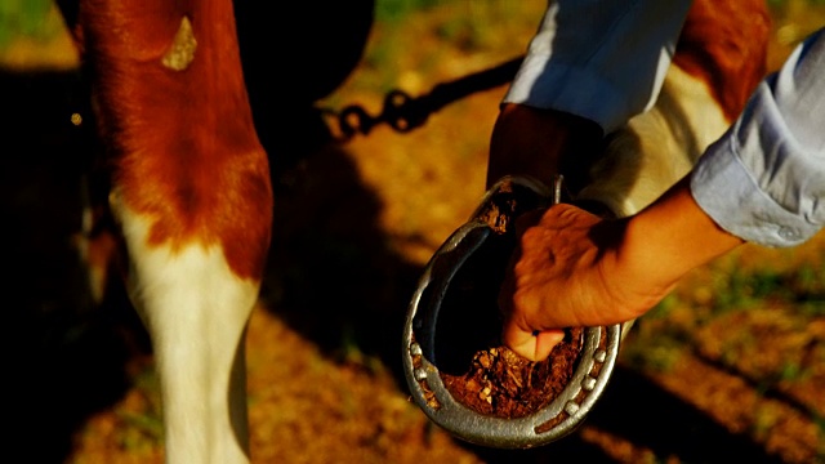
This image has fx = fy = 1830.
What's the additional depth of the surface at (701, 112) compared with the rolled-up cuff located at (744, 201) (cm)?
Depth difference is 37.9 centimetres.
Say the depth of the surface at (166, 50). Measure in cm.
The camera is 131.3 centimetres from the surface at (166, 50).
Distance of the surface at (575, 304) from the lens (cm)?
Roughly 111.6 centimetres.
